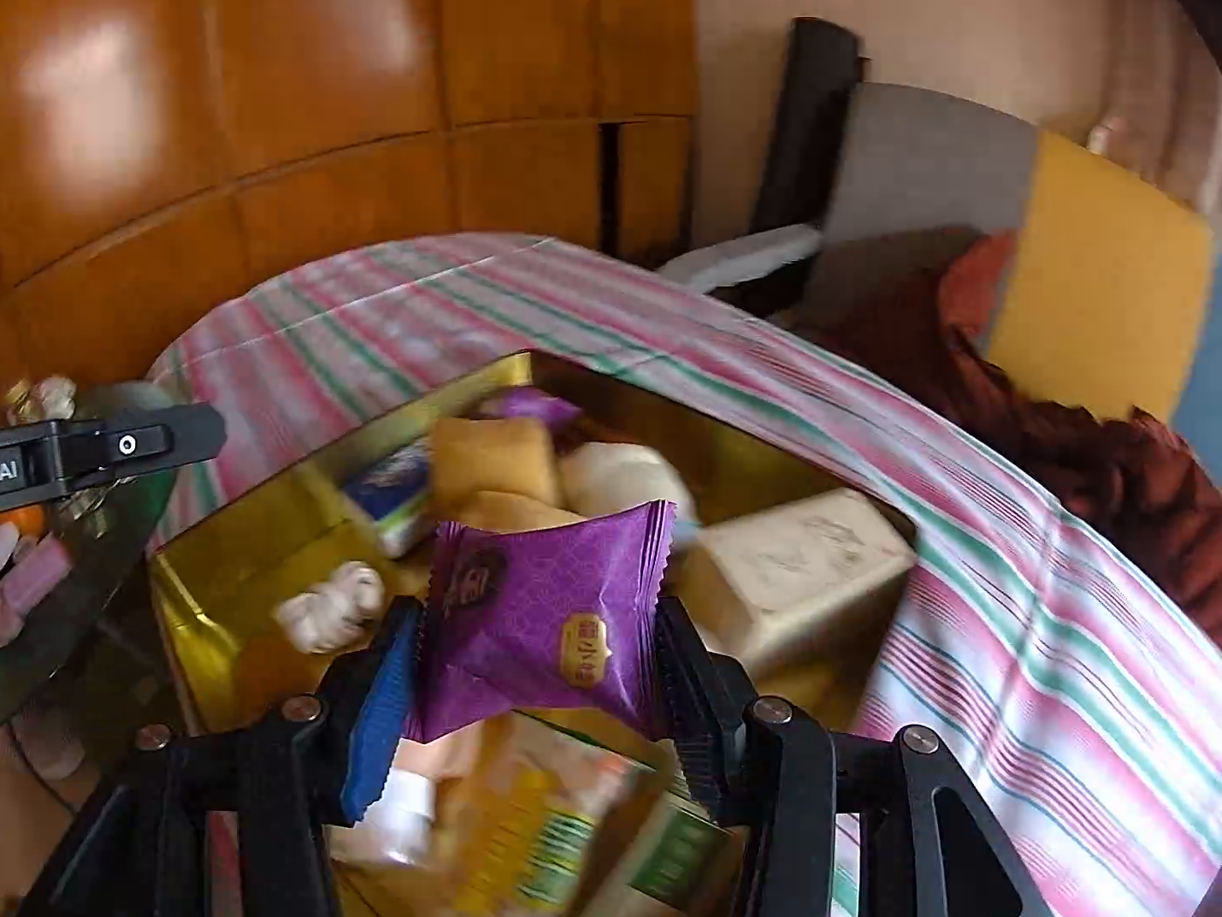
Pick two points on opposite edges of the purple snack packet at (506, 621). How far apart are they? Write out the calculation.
True size ≈ 5.0 cm
Edges: (419, 621), (656, 621)
Size in pixels = 656 - 419 = 237 px
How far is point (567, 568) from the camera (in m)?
0.102
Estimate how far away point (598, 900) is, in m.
0.118
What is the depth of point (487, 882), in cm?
12.7
